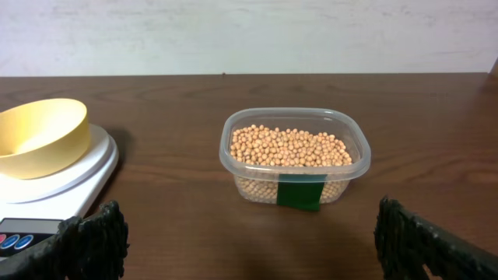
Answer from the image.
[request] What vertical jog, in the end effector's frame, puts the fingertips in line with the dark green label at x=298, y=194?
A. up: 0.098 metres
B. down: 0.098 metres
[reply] B
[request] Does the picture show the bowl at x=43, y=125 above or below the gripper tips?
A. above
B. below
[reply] A
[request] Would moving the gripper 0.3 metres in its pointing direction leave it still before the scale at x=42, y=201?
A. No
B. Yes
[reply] A
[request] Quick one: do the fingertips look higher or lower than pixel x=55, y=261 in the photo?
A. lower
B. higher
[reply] B
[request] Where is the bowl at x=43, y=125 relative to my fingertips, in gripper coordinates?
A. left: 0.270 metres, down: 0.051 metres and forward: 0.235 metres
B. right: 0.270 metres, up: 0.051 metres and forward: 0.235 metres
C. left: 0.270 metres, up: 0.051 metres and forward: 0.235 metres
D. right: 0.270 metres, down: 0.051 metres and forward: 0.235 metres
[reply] A
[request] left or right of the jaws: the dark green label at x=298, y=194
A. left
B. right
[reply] B
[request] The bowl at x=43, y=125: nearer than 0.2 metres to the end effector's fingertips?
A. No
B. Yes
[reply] A
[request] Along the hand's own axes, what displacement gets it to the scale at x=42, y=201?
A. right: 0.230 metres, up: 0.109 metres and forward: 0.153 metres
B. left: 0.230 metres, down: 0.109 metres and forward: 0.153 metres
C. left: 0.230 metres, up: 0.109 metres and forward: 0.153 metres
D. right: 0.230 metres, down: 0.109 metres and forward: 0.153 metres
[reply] B
